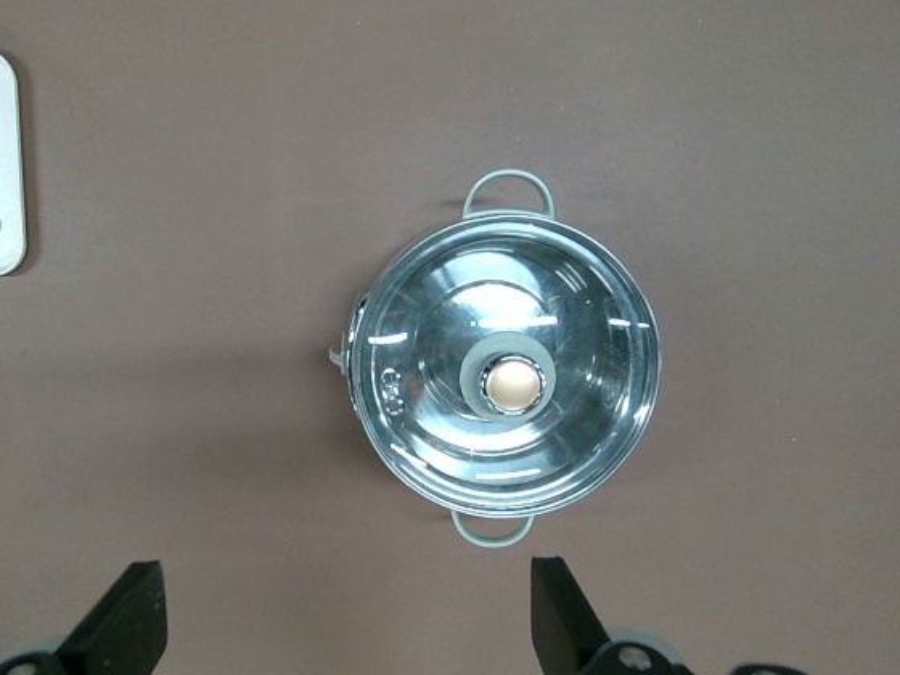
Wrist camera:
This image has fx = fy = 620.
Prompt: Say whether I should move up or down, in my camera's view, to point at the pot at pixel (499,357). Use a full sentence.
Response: From the wrist cam's viewpoint, getting the tool on the pot means going up.

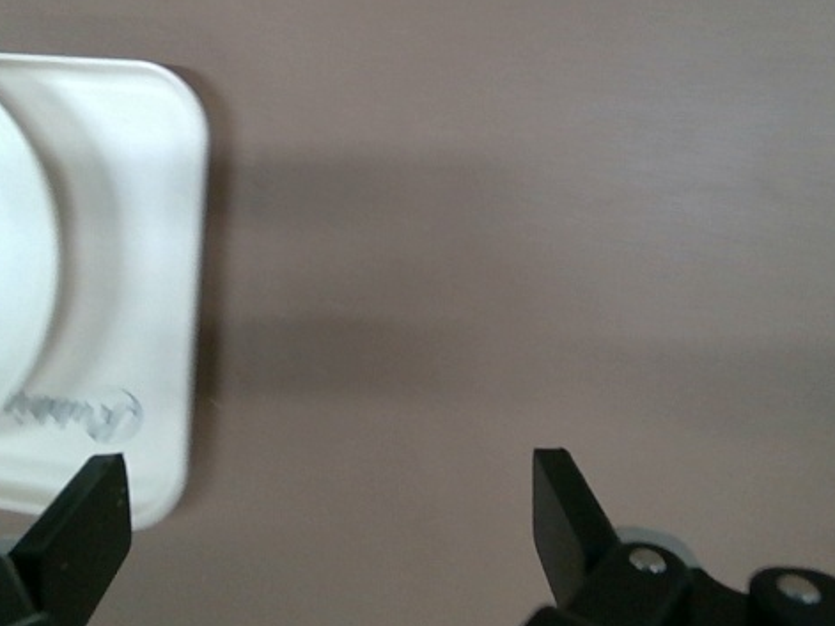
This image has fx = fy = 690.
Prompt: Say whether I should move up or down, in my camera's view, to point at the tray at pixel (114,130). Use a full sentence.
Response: From the wrist cam's viewpoint, getting the tool on the tray means going up.

